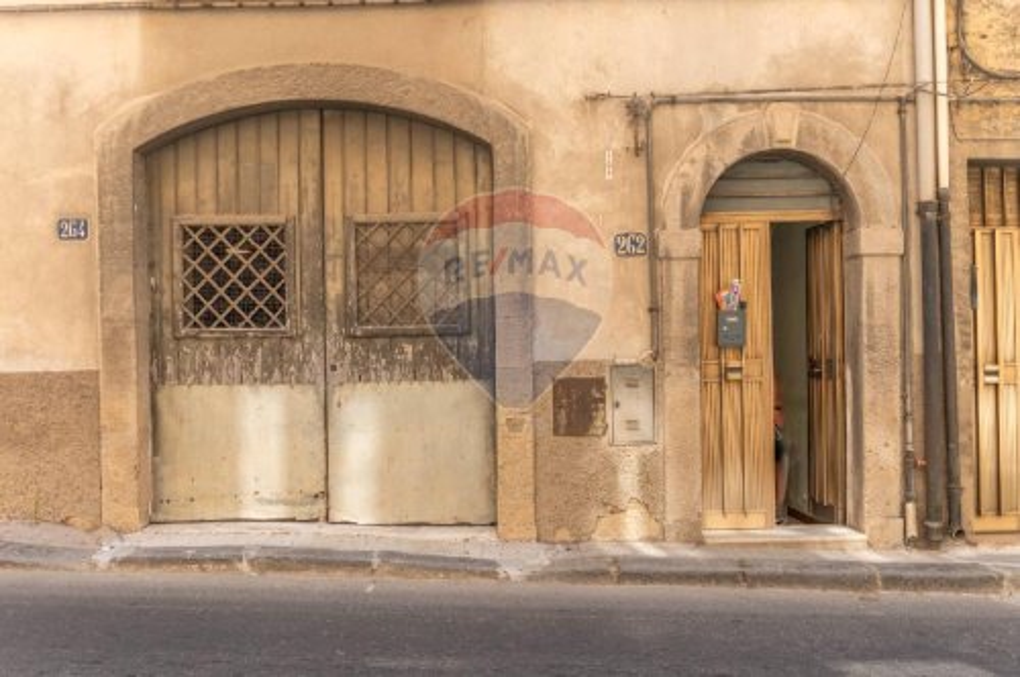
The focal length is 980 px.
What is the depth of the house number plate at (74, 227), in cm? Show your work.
Opposite edges: (56, 229), (88, 229)
Physical size ~ 25.1 cm
Apparent size = 88 - 56 = 32 px
Depth = focal length * physical size / apparent size = 980 * 25.1 / 32 = 768.7 cm
